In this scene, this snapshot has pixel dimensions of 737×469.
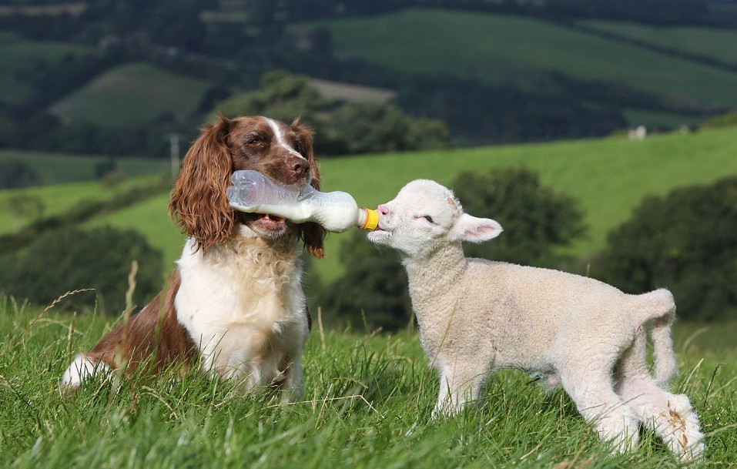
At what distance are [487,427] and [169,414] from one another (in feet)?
4.80

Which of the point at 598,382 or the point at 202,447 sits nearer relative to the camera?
the point at 202,447

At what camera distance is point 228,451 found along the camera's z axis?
3.00m

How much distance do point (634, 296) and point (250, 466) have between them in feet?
7.61

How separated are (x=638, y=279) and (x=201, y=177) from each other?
6097cm

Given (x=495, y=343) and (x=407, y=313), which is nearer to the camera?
(x=495, y=343)

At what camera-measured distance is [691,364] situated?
23.9 ft

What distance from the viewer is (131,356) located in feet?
14.2

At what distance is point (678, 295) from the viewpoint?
6028cm

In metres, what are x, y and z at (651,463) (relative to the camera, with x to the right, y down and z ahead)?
(1.26, 1.02, 3.73)

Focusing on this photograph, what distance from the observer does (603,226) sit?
70.0 m

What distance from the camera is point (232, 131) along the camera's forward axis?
5387 millimetres

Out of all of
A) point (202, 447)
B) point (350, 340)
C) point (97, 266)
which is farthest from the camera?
point (97, 266)

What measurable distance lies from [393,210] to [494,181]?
61.5 metres

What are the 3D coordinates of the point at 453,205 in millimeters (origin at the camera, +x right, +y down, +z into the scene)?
(466, -161, 4629)

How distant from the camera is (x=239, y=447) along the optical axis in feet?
9.72

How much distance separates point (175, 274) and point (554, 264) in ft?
190

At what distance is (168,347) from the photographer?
491 cm

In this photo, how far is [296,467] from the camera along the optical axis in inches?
113

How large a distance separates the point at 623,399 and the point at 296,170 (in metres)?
2.19

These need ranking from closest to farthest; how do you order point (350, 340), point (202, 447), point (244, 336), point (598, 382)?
point (202, 447) < point (598, 382) < point (244, 336) < point (350, 340)

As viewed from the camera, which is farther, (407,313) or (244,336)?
(407,313)

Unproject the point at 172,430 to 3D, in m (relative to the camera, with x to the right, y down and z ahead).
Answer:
(-0.74, 0.74, 3.16)
